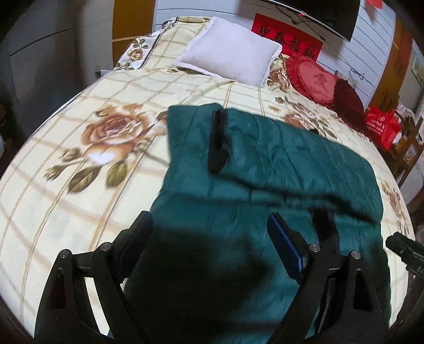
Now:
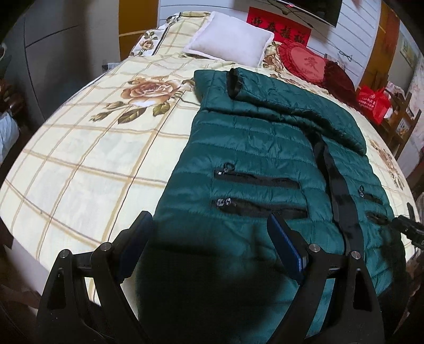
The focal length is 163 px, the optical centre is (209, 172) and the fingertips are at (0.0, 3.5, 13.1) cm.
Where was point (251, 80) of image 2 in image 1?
[247, 136]
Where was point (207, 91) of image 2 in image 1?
[175, 156]
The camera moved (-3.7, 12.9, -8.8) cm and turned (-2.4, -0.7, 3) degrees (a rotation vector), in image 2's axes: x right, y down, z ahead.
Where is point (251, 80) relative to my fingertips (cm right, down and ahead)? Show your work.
Match in image 1: (247, 136)
Lens distortion: too large to triangulate
Estimated depth: about 27.0 cm
Right of the camera: about 8.0 cm
Down from the camera: about -17.8 cm
Offset = (right, down, depth) - fingertips = (8.0, -17.8, 27.0) - (0.0, 3.5, 13.1) = (8.0, -21.3, 13.9) cm
Between the fingers? no
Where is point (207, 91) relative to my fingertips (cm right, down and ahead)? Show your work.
Match in image 1: (175, 156)
Lens distortion: too large to triangulate
Estimated depth: about 28.6 cm
Right of the camera: about -0.5 cm
Down from the camera: about -15.6 cm
Offset = (right, down, depth) - fingertips = (-0.5, -15.6, 28.6) - (0.0, 3.5, 13.1) = (-0.5, -19.1, 15.5) cm
Between the fingers? no
